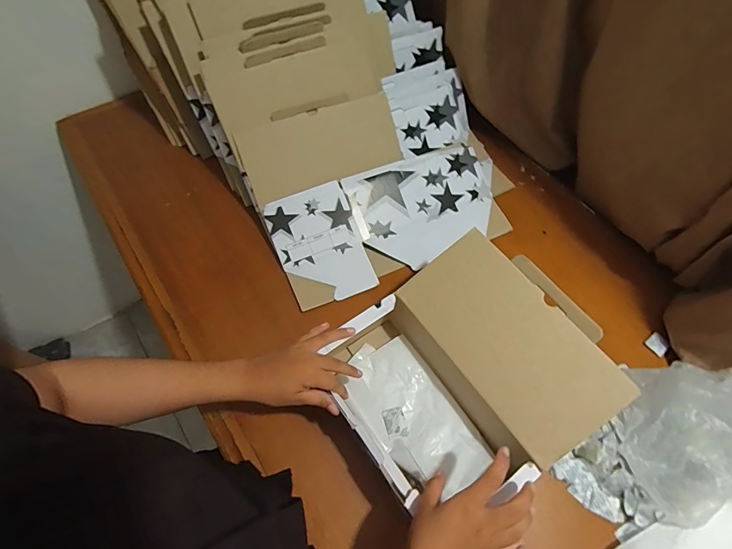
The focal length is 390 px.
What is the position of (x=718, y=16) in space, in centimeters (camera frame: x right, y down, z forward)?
(40.4, -29.6, 44.6)

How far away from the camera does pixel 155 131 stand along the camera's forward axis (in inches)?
31.93

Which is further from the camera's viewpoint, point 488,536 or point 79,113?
point 79,113

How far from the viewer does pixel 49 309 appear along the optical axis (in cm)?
125.7

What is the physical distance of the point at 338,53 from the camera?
65.4 centimetres

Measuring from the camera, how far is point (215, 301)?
0.642 m

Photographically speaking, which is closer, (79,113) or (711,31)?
(711,31)

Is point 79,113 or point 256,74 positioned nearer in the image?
point 256,74

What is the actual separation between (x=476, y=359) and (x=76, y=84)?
3.136 ft

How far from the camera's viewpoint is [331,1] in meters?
0.628

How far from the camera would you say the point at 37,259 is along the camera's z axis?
3.738ft

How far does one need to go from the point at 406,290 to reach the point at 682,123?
439 mm

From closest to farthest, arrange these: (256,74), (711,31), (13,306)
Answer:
(711,31)
(256,74)
(13,306)

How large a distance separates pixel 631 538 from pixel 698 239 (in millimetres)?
419

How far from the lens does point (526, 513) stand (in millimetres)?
383

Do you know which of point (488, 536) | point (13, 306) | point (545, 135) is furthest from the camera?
point (13, 306)

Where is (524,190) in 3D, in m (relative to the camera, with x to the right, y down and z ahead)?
(0.318, -0.167, 0.778)

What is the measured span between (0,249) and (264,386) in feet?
3.586

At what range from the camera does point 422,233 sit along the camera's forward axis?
70.4cm

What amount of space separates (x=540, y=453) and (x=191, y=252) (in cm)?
61.0

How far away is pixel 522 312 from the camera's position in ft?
1.641

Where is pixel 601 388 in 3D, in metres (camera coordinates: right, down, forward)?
(0.268, 0.130, 0.442)

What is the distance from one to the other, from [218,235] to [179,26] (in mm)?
329
